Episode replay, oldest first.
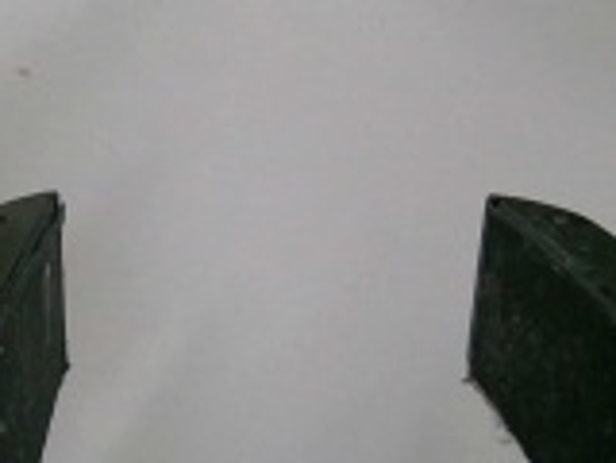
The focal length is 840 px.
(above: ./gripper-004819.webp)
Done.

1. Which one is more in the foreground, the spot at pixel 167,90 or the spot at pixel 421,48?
spot at pixel 167,90
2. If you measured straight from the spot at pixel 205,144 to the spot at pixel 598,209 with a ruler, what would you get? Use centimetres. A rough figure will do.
11
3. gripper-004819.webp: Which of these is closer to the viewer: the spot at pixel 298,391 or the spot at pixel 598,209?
spot at pixel 298,391
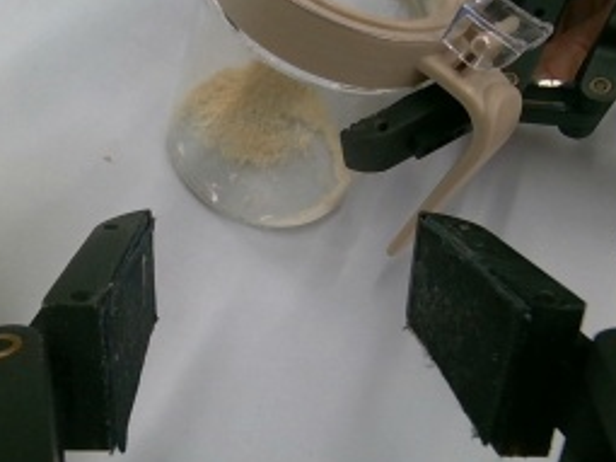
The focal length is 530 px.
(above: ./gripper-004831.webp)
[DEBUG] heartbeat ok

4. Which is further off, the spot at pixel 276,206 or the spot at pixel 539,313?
spot at pixel 276,206
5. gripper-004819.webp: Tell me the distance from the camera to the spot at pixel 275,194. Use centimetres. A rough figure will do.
21
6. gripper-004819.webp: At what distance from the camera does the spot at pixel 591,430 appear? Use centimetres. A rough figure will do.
9
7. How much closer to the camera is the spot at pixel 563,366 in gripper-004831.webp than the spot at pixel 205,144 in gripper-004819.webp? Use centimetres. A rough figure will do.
13
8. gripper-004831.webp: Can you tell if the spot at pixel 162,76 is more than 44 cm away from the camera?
No.
